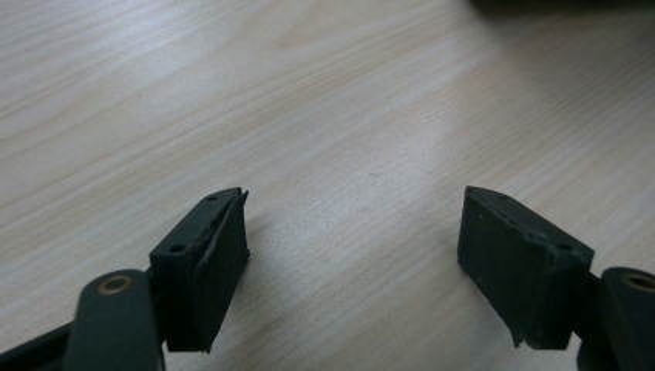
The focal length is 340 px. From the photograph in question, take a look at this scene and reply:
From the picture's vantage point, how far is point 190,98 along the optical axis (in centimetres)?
13.1

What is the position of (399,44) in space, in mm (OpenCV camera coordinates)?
(31, -61, 143)

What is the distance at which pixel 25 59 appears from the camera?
138 millimetres

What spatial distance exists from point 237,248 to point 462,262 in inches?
2.66

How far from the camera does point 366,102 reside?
13.1 centimetres

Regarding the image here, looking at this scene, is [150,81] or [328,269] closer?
[328,269]

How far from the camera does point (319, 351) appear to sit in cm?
9.5

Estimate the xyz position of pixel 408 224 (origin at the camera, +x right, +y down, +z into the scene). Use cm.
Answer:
(2.7, 1.3, 11.1)

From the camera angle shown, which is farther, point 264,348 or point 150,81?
point 150,81

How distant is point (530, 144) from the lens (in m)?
0.123

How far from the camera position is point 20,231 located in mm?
108

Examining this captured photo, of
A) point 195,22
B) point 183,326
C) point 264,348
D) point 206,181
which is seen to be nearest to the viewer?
point 183,326

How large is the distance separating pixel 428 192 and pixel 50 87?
15.2cm

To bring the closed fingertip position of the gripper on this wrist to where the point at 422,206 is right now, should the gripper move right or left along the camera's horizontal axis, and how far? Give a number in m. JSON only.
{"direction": "right", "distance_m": 0.022}

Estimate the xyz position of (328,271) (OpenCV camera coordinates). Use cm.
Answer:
(0.0, 2.7, 10.4)

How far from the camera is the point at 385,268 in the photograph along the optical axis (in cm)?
10.5

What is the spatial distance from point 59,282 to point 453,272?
122 millimetres

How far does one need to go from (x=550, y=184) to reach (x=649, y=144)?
44mm

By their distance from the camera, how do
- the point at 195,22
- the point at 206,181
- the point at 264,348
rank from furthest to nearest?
the point at 195,22 > the point at 206,181 > the point at 264,348

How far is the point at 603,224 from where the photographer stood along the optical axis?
0.111 meters

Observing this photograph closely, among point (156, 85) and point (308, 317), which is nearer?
point (308, 317)

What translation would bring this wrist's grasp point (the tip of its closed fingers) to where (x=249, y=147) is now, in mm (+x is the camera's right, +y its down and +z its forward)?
(-38, -21, 9)

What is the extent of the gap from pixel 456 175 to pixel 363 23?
0.080 metres

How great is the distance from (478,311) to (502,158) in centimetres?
5.5

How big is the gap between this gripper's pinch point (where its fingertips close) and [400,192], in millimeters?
17

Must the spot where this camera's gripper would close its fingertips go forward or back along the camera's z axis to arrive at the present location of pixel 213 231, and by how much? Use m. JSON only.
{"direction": "back", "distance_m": 0.041}

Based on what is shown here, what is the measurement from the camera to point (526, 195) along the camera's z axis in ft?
0.377
